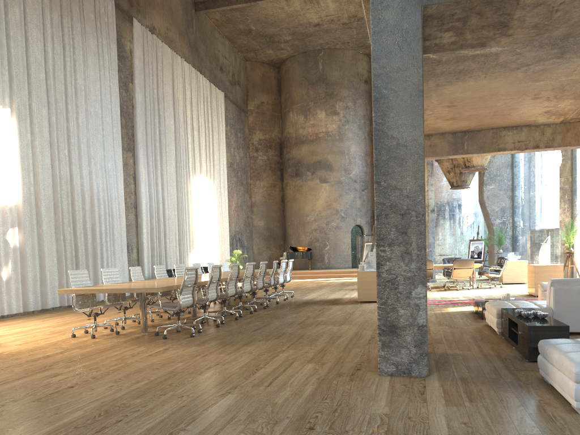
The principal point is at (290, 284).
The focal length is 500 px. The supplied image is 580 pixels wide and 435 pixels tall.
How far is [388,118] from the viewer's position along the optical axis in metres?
4.45

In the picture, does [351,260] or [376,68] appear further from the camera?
[351,260]

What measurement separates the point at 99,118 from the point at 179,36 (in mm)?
7198

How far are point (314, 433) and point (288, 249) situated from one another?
24695 millimetres

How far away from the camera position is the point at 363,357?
543cm

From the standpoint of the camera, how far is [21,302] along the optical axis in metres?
10.8

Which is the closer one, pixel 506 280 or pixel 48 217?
pixel 48 217

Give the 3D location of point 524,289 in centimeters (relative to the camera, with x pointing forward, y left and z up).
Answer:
(1361, -642, -12)

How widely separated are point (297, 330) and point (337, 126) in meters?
20.2

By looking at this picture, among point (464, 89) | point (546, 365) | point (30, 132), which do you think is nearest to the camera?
point (546, 365)

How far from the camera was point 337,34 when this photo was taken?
23764mm

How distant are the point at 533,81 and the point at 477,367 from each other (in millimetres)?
5779

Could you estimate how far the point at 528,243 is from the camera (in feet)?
187

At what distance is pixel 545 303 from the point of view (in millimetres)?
6782

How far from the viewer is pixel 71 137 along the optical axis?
41.0ft

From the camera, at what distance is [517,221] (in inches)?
986

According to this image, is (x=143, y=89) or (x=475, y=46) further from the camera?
(x=143, y=89)

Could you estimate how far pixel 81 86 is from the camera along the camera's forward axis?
13002 mm

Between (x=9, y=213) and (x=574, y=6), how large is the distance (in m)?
10.5

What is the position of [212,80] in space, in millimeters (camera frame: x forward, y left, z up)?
(22043, 3424, 9063)

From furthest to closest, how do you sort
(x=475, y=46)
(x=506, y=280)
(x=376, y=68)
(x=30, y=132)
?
(x=506, y=280) → (x=30, y=132) → (x=475, y=46) → (x=376, y=68)

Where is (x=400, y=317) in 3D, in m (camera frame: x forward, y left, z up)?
(4.54, -1.00, -0.30)

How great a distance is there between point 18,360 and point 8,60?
7.96m
